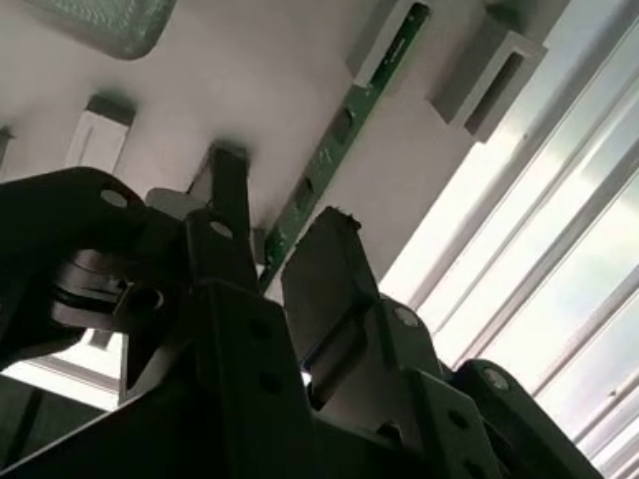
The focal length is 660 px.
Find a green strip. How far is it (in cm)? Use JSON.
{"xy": [362, 99], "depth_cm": 22.3}
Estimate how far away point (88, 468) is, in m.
0.068
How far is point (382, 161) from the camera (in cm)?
24.8
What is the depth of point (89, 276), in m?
0.104
